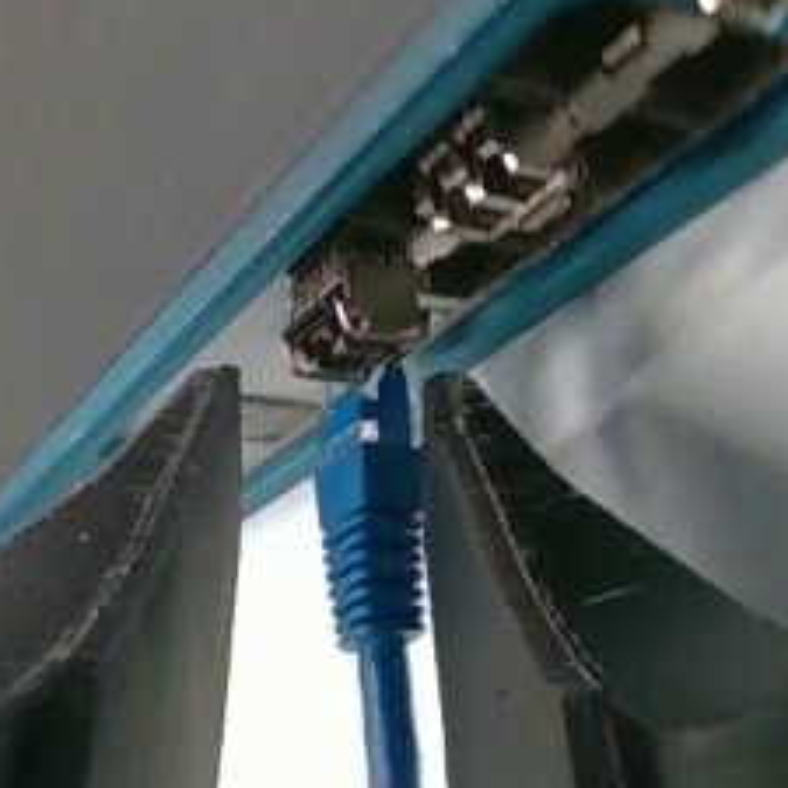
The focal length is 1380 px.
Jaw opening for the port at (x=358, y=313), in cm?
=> 1.5 centimeters.
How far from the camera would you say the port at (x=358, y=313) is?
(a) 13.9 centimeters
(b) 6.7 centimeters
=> a
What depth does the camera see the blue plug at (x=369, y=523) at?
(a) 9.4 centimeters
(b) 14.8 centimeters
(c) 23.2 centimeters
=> b
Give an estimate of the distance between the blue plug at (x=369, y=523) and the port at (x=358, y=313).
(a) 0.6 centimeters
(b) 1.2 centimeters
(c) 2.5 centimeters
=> c
